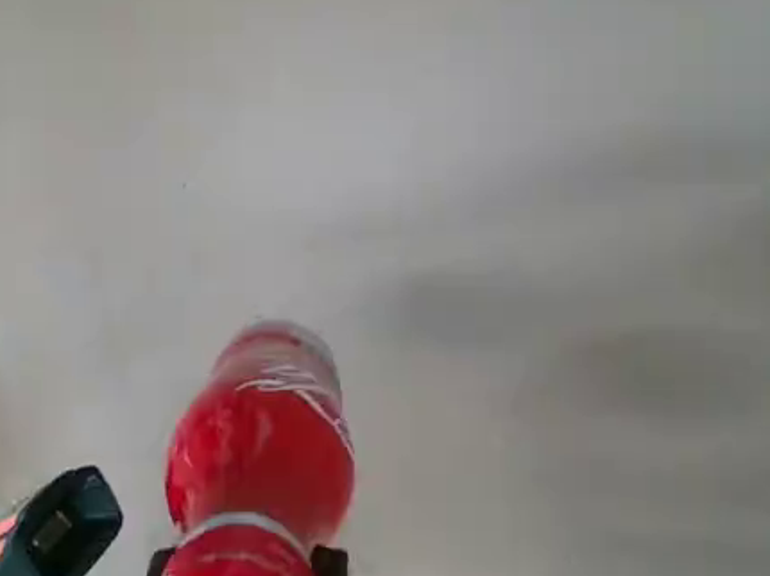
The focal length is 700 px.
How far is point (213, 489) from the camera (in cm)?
16.6
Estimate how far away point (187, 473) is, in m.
0.178
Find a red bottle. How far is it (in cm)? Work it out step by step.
Location: (260, 462)
Edges: (167, 495), (332, 536)
Apparent span = sqrt((332 - 167)^2 + (536 - 495)^2) = 170 px
Physical span: about 4.4 cm
Depth = focal length * physical span / apparent span = 700 * 4.4 / 170 = 18.1 cm
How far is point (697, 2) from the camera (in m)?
0.353
